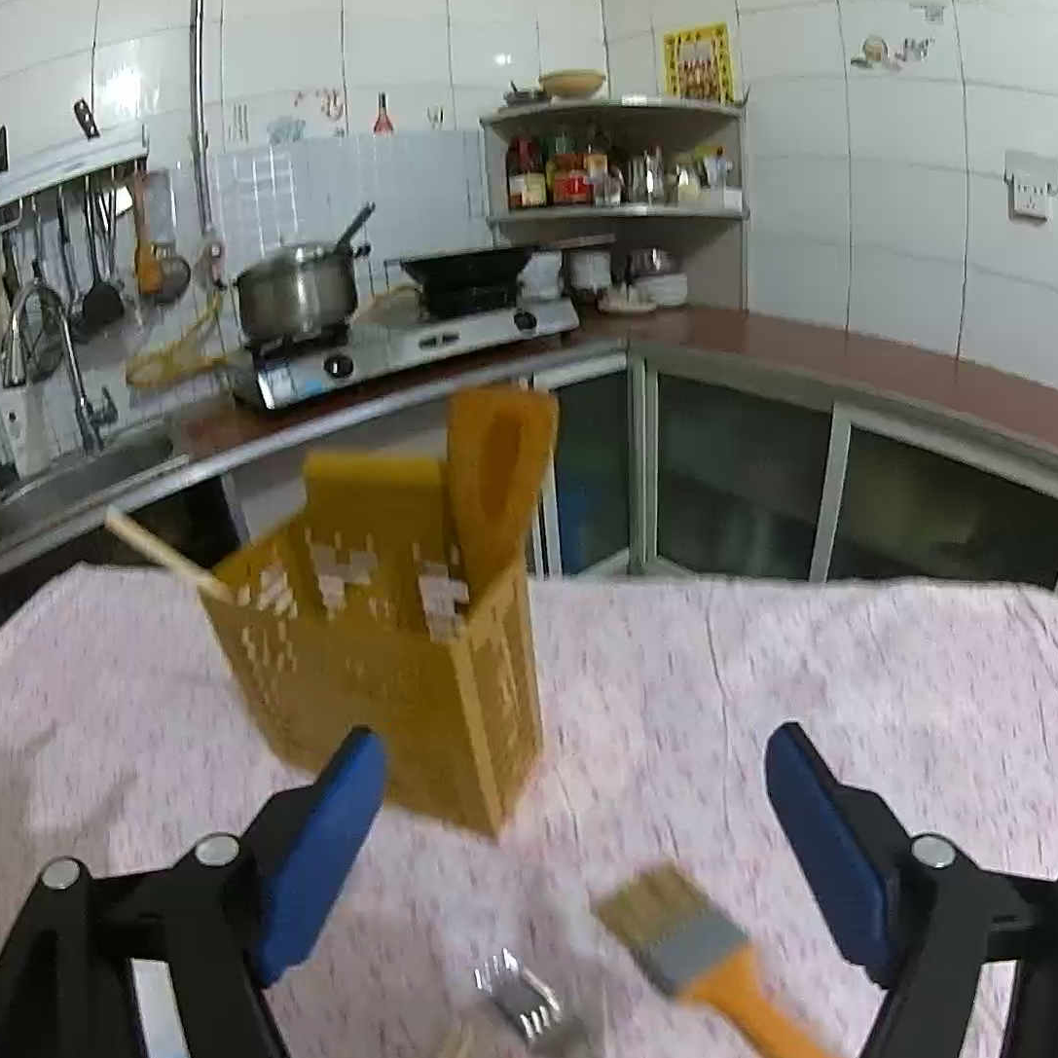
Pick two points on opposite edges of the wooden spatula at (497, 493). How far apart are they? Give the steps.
Real size ≈ 4.0 cm
Endpoints: (448, 492), (538, 495)
Size in pixels = √((538 - 448)² + (495 - 492)²) = 90 px
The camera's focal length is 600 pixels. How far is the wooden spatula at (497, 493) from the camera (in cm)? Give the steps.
Depth = focal length · real size / size in pixels = 600 · 4.0 / 90 = 26.7 cm
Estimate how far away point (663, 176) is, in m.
1.384
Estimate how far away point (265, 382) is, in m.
0.872
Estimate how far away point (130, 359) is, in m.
1.018
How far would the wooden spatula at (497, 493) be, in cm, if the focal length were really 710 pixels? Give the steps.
Depth = focal length · real size / size in pixels = 710 · 4.0 / 90 = 31.6 cm
